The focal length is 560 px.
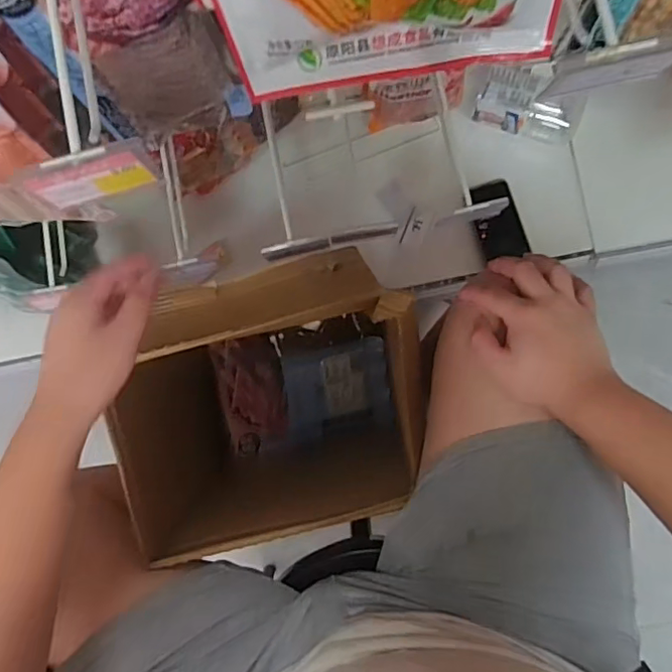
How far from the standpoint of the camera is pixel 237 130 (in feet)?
2.836

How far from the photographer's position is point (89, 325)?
1.457 ft

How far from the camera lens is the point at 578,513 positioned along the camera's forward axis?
0.497m

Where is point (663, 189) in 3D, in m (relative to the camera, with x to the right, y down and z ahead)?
(0.589, -0.263, 1.012)

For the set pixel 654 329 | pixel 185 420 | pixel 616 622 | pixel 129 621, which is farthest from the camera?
pixel 654 329

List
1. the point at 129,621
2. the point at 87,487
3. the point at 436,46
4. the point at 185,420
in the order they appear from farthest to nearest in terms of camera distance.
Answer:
the point at 185,420 > the point at 87,487 > the point at 129,621 > the point at 436,46

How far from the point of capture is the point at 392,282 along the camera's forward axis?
3.361ft

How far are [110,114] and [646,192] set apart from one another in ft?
3.040

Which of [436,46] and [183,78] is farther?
[183,78]

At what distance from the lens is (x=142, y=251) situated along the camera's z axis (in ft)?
3.438

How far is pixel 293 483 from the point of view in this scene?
0.938 metres

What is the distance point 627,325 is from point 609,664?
0.816 metres

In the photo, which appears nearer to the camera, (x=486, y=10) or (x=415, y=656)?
(x=486, y=10)

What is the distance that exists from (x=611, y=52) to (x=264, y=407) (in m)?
0.707

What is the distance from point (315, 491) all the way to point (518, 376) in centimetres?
54.1

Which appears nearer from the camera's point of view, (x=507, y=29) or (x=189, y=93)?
(x=507, y=29)

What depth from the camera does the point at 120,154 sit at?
335 millimetres

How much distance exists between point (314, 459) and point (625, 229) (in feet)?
2.413

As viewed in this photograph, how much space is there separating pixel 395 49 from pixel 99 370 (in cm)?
31.8

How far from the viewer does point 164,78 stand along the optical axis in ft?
1.806

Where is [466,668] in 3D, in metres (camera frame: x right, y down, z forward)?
(0.088, 0.224, 0.378)

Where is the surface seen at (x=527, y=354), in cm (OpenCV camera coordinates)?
(16.8, 1.6, 49.3)

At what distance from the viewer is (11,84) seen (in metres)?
0.442
